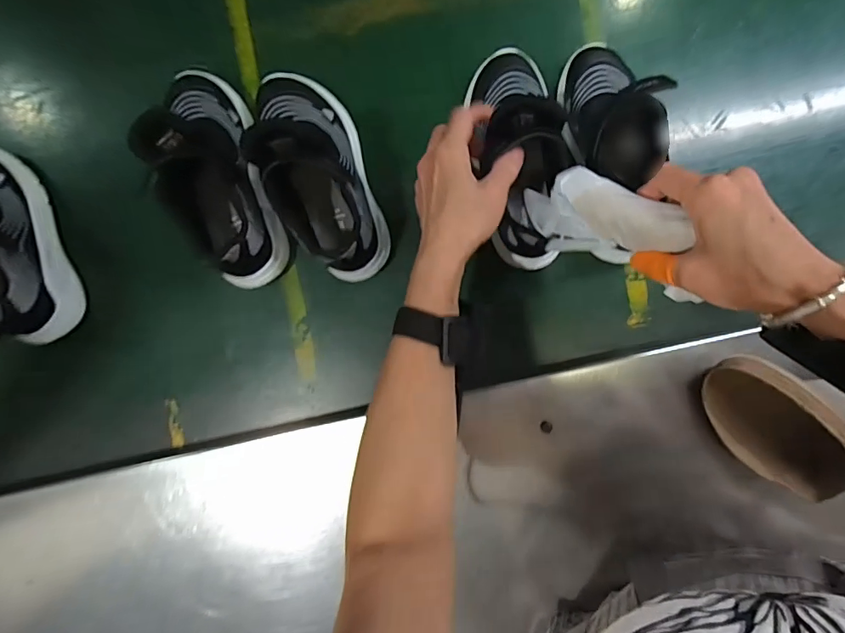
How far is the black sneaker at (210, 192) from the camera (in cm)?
42.6
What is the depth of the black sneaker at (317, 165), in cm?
42.9
